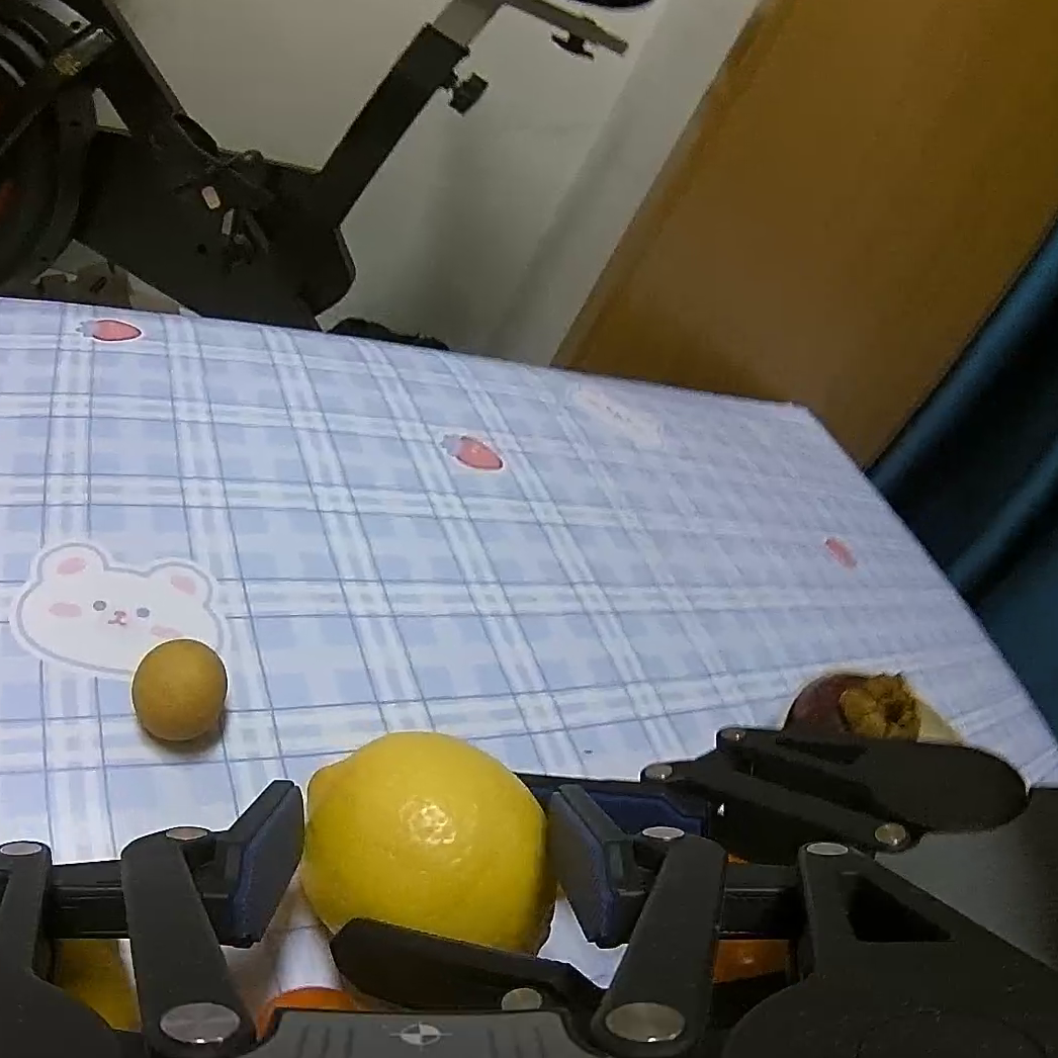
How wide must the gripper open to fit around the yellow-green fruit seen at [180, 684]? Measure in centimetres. Something like 2.5 cm.
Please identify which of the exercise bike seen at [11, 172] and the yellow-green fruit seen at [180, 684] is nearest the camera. The yellow-green fruit is closer to the camera.
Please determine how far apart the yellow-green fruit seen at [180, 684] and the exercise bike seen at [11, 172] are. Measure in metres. It's about 0.999 m.
